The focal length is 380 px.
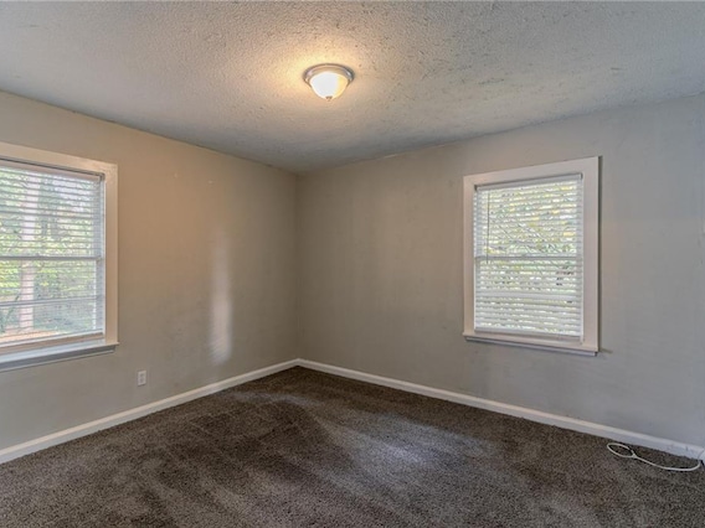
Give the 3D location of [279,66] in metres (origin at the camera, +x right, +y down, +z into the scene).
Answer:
(-0.41, -1.12, 2.15)

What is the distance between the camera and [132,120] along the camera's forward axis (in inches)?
116

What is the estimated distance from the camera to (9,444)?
2.47 metres

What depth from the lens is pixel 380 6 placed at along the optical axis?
1669mm

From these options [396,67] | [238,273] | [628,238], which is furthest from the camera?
[238,273]

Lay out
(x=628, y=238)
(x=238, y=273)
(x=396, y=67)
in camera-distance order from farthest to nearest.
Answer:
(x=238, y=273) → (x=628, y=238) → (x=396, y=67)

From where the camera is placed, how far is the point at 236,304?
4038mm

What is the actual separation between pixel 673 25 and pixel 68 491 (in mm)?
3987

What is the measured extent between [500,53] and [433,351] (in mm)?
2581

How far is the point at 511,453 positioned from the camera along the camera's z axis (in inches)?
104

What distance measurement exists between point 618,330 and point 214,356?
350 centimetres

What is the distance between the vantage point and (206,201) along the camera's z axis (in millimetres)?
3708

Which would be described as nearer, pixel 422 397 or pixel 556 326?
pixel 556 326

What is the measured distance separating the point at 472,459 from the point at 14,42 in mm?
3558

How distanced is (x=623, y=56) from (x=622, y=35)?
0.78 ft

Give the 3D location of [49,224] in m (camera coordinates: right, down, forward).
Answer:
(-2.16, -0.28, 2.67)

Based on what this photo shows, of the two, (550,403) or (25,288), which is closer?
(25,288)

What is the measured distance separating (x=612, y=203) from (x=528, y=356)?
134 cm

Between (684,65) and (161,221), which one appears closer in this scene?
(684,65)

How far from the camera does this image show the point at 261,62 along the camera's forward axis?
2109mm

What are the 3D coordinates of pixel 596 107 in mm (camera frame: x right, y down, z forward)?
(1757, -1133, 2788)

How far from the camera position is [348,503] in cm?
208

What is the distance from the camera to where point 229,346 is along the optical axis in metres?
3.95
